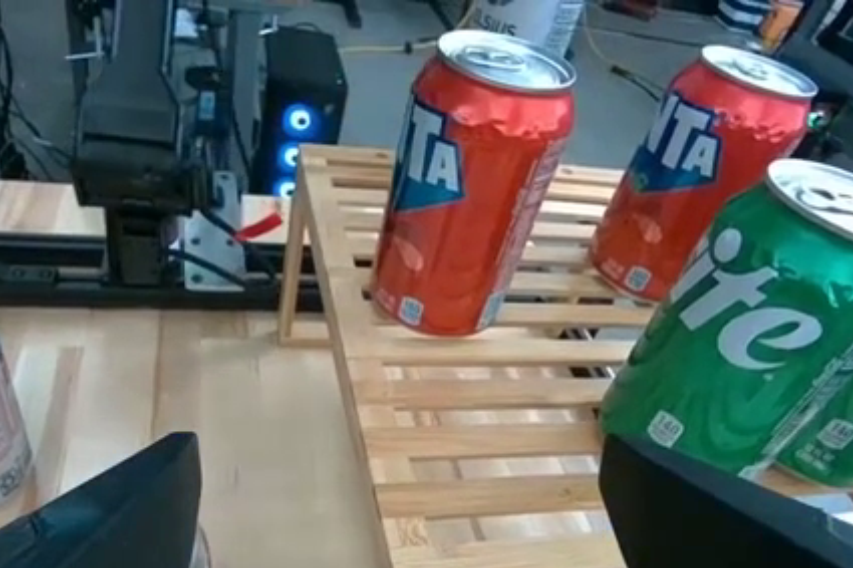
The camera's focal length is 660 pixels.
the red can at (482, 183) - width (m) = 0.065
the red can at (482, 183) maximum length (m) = 0.133
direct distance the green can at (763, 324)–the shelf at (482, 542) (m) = 0.117
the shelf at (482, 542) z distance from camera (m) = 0.235
